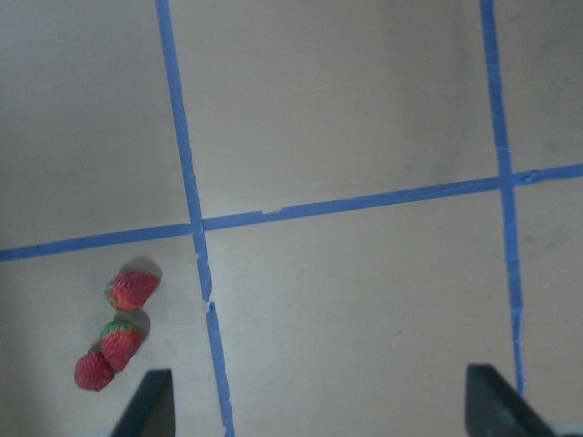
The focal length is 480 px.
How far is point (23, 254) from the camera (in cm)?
40.1
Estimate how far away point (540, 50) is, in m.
0.355
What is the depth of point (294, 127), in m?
0.374
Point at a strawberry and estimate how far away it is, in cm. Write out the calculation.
Pixel: (127, 292)
Edge pixels: (114, 306), (147, 273)
Size in pixels = sqrt((147 - 114)**2 + (306 - 273)**2) = 47 px
Real size ~ 3.5 cm
Distance = focal length * real size / size in pixels = 480 * 3.5 / 47 = 35.7 cm
